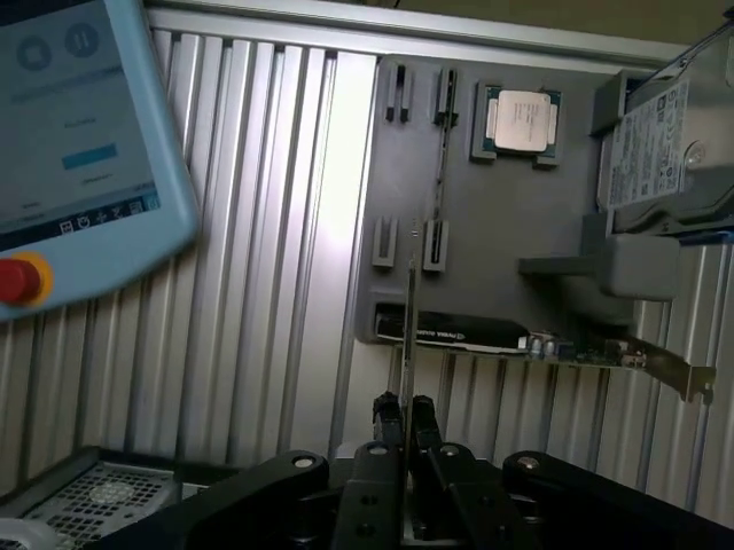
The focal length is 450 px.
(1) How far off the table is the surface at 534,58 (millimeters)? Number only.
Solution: 0
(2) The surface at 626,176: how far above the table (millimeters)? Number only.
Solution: 54
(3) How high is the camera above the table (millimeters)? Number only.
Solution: 343
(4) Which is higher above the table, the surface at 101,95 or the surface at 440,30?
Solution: surface at 101,95
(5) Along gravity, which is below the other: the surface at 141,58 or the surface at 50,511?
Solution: surface at 141,58
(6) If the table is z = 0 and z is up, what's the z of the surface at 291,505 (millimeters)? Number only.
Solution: 248
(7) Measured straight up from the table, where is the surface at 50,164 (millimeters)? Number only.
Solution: 35
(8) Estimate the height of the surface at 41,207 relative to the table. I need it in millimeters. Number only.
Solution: 34
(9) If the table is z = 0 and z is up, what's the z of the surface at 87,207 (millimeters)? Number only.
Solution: 35
